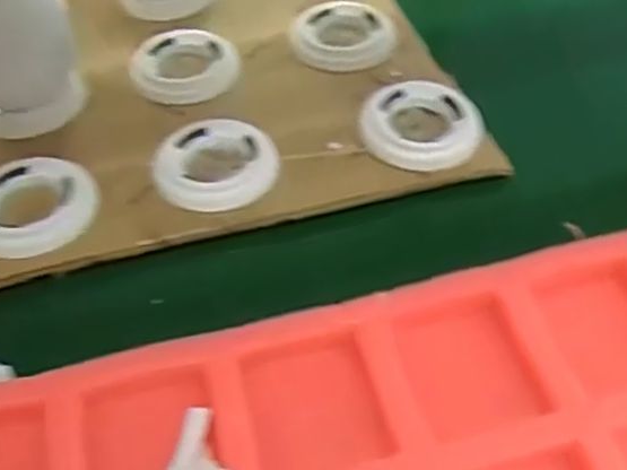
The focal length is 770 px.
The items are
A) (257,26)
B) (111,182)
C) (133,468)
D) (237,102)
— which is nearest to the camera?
(133,468)

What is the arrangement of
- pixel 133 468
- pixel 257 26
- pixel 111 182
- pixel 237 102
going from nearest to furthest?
pixel 133 468 < pixel 111 182 < pixel 237 102 < pixel 257 26

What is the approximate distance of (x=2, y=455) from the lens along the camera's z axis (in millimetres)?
315

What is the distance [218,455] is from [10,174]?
22.3 cm

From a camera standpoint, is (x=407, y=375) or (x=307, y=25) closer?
(x=407, y=375)

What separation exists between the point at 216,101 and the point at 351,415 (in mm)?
248

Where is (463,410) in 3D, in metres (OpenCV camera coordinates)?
(0.063, 0.073, 0.319)

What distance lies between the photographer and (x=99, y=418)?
32.9 cm

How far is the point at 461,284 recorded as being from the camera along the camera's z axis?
14.13 inches

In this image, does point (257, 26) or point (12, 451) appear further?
point (257, 26)

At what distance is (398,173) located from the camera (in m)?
0.446

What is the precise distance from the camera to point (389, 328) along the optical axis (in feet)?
1.128

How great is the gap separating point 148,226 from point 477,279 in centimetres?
18.1

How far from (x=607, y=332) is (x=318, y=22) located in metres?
0.305

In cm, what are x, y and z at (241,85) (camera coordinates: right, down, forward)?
(-4.8, -9.9, 50.5)

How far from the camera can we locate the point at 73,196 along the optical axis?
0.433 m

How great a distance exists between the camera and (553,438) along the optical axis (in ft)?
1.026

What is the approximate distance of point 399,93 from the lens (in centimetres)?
47.2

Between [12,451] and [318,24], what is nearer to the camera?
[12,451]

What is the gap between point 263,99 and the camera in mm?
494

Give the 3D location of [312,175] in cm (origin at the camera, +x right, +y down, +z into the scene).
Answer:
(-0.1, -3.5, 44.9)

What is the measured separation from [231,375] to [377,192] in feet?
0.512

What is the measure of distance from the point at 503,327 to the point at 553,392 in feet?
0.119
